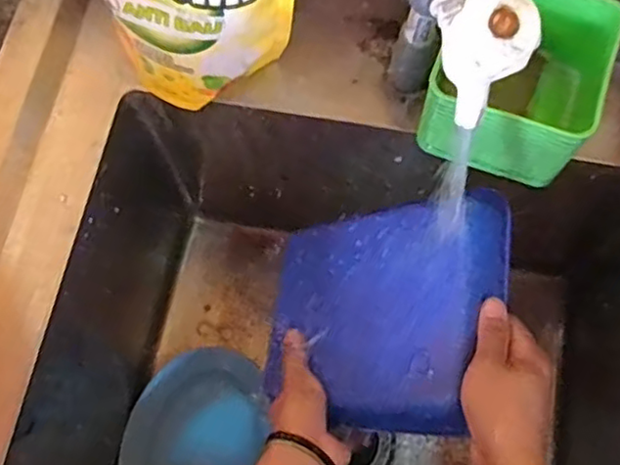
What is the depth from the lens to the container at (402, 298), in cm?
56.1
